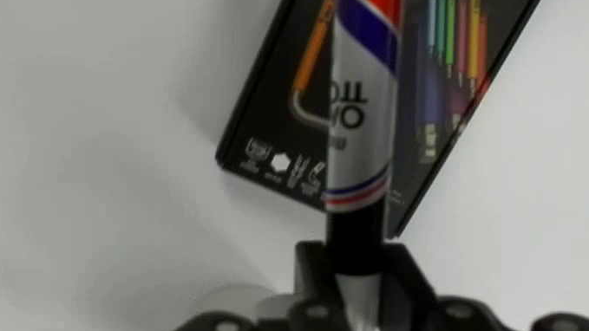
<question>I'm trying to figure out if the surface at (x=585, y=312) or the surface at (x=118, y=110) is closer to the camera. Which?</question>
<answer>The surface at (x=118, y=110).</answer>
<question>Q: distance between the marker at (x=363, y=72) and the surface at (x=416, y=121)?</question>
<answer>14.6 cm.</answer>
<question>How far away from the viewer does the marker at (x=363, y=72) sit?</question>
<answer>14.7 cm.</answer>
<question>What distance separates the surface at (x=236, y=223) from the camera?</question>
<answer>33.2 cm.</answer>
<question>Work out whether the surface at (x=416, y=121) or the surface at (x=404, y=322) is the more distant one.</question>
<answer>The surface at (x=416, y=121).</answer>
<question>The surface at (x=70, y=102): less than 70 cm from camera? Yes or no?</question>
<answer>Yes.</answer>
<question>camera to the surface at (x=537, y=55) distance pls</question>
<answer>31.6 cm.</answer>
